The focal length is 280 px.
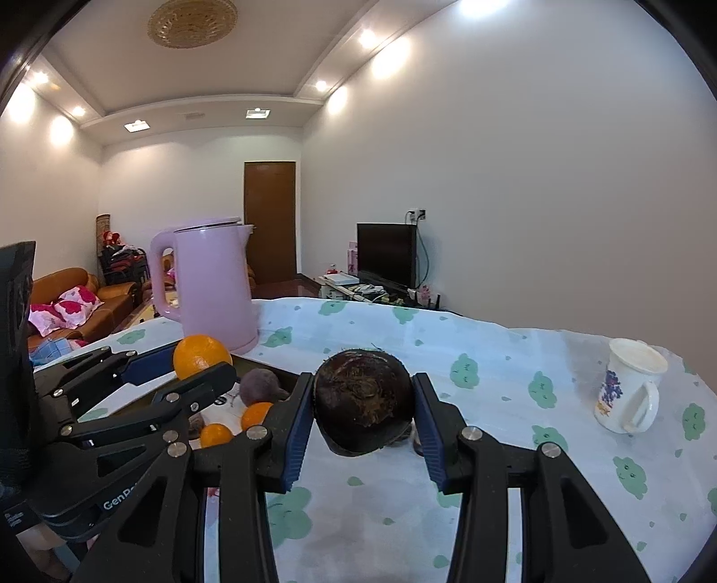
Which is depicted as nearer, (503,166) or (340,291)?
(503,166)

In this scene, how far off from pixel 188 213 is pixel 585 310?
466.9 cm

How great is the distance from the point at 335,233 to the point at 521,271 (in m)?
2.290

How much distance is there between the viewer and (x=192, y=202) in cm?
340.3

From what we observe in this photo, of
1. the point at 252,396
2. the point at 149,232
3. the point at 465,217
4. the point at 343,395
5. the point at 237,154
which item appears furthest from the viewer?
the point at 237,154

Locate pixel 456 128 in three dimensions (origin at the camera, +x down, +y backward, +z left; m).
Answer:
(-1.140, -1.398, -0.599)

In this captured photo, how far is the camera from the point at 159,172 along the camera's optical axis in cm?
299.5

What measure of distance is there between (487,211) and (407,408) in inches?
61.00

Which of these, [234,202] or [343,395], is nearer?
[343,395]

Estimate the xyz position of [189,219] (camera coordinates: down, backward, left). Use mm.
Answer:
(-1379, -3456, 2642)

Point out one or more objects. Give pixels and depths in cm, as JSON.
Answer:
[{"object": "dark fruit", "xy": [363, 401], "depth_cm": 10.0}]

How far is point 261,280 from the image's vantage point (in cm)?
424.2

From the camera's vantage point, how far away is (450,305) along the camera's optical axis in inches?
67.96

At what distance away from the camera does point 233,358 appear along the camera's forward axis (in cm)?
34.0

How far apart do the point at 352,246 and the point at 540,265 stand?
181.8 centimetres

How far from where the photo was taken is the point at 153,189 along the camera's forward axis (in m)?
3.025

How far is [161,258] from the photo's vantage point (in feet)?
1.286

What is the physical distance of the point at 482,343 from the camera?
1.276 feet
